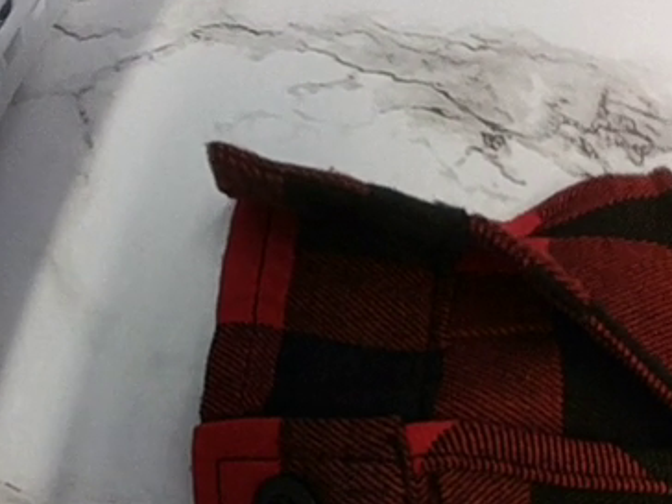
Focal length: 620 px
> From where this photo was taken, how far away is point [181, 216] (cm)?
12.3cm
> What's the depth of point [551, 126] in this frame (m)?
0.137m
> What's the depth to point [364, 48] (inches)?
5.4in
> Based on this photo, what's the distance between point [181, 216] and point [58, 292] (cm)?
2.9cm
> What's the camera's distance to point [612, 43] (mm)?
147mm
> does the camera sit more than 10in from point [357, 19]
no
